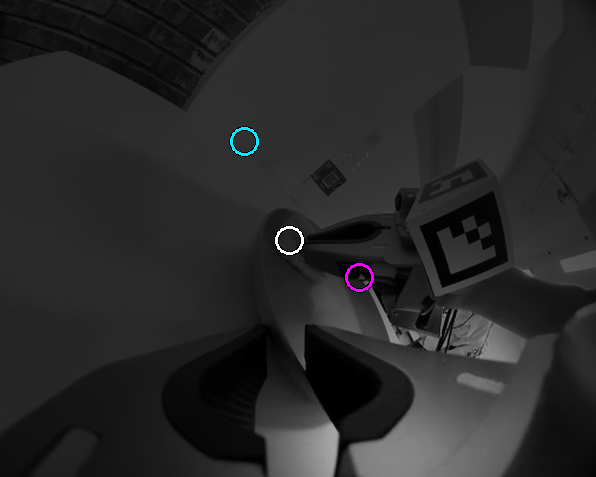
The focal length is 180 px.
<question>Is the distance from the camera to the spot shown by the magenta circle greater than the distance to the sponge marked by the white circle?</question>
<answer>No</answer>
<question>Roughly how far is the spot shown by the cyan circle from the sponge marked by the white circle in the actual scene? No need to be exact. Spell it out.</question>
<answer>Twenty-eight centimetres</answer>
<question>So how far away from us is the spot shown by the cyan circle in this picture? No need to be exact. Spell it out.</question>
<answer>Thirty-four centimetres</answer>
